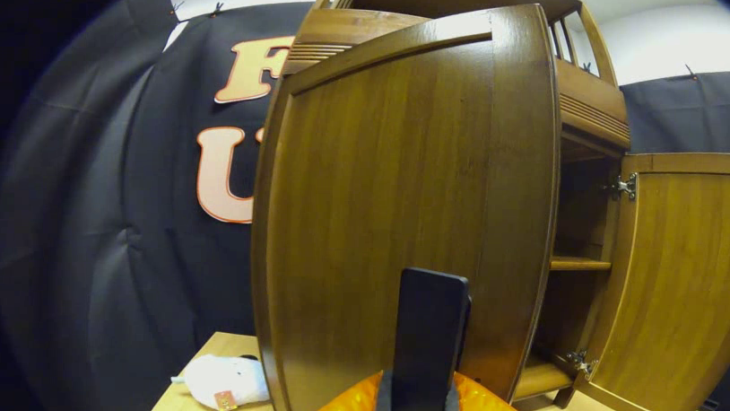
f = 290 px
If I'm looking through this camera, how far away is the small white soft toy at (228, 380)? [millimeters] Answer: 398mm
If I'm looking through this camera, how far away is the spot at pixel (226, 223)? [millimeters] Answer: 822mm
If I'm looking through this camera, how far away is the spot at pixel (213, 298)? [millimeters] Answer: 828mm
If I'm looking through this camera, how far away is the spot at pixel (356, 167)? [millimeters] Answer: 216mm
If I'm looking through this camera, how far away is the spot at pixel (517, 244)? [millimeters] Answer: 122mm
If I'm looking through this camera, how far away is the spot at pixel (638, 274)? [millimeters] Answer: 290mm
